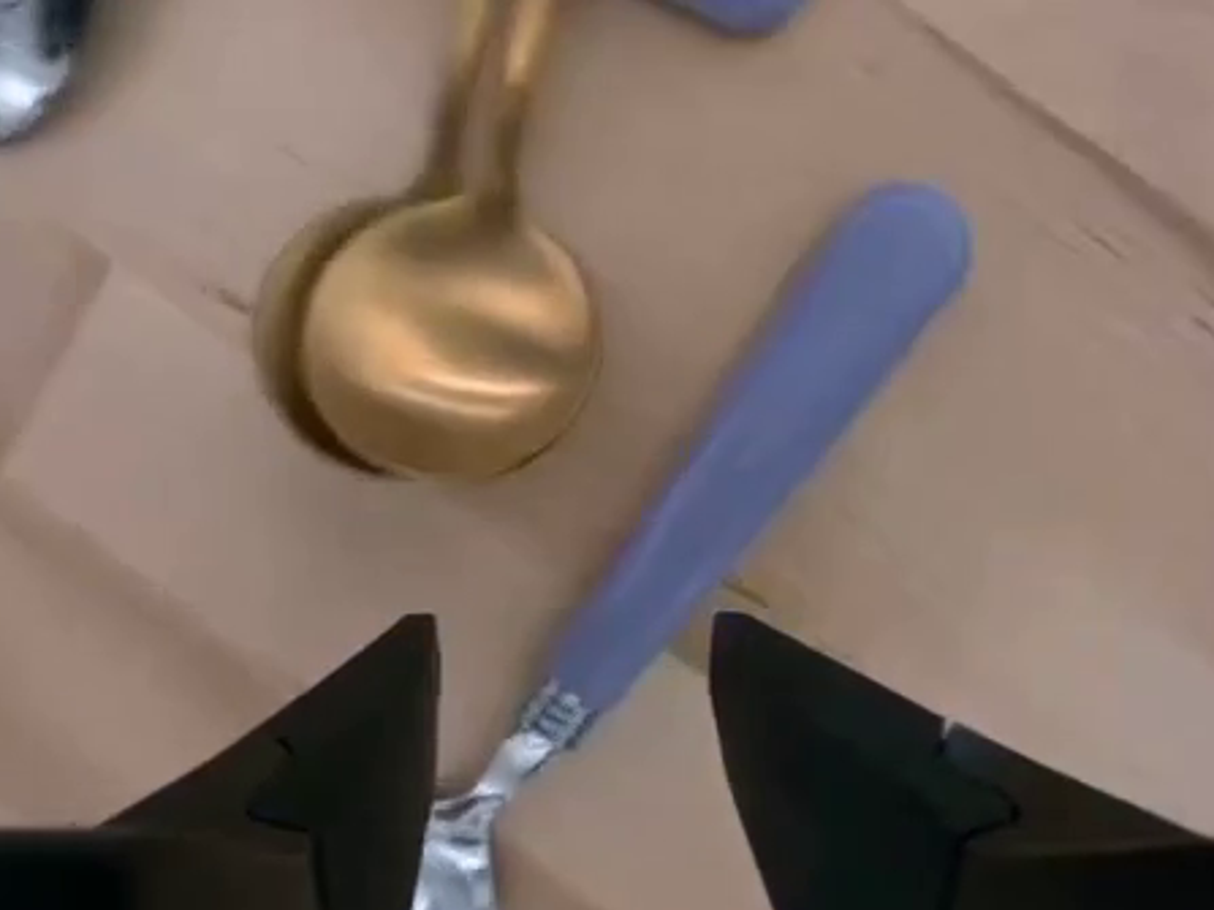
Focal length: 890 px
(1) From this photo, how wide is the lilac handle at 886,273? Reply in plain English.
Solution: The real-world width of the lilac handle at 886,273 is close to 0.6 in.
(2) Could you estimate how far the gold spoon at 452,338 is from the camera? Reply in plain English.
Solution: Seen from the camera, the gold spoon at 452,338 lies at a depth of 4.3 in.
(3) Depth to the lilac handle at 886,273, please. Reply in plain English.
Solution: The camera's distance to the lilac handle at 886,273 comes out to 4.7 in.
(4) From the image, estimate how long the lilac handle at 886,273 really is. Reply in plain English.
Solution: From one end to the other, the lilac handle at 886,273 is roughly 3.5 in.
